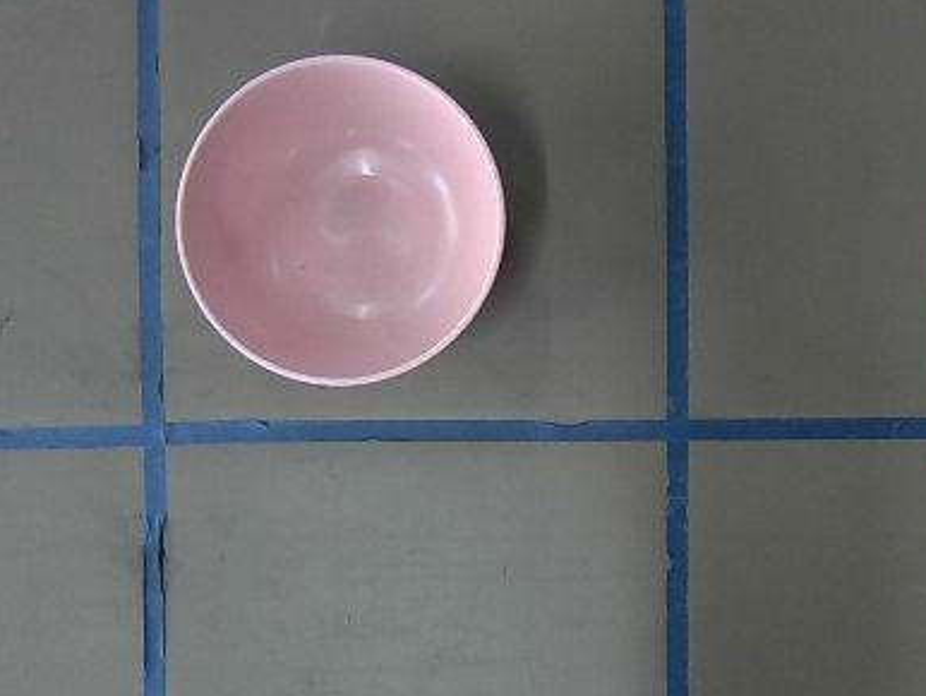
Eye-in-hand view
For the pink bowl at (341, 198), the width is 13 centimeters.
